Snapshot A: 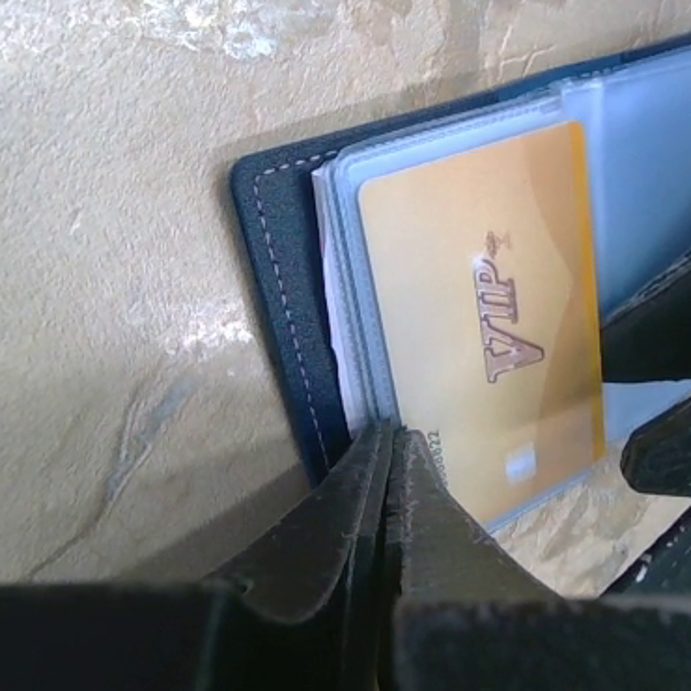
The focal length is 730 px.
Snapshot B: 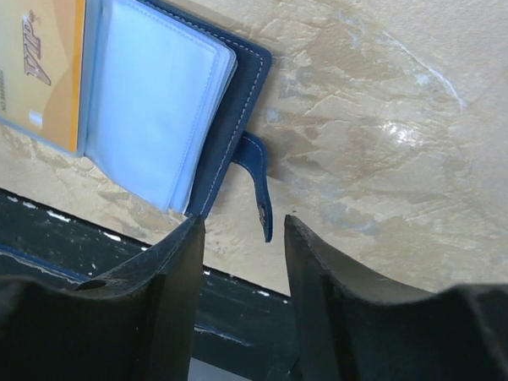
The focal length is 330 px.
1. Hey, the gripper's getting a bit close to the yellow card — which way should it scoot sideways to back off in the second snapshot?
right
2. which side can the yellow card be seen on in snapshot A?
right
